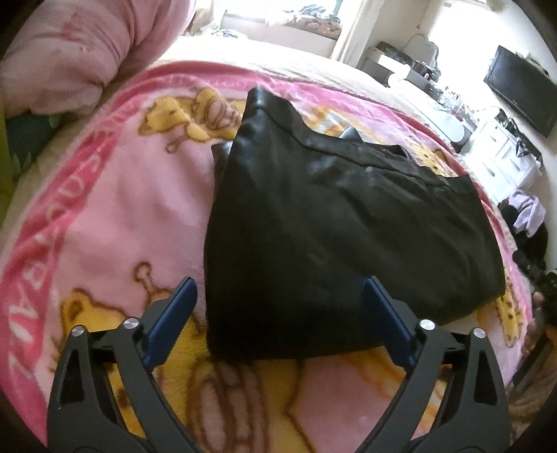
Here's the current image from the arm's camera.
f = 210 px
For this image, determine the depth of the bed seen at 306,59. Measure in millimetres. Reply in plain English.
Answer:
The bed seen at 306,59 sits about 903 mm away.
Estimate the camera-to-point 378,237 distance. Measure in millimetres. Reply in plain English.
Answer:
The depth is 169 mm.
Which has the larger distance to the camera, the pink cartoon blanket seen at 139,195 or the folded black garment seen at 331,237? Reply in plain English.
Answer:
Looks like the pink cartoon blanket.
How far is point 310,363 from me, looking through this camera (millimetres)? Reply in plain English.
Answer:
I'd estimate 131 mm.
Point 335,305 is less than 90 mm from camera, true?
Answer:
no
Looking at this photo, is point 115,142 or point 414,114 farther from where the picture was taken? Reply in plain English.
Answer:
Point 414,114, I'd say.
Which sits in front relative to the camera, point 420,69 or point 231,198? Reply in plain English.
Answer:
Looks like point 231,198.
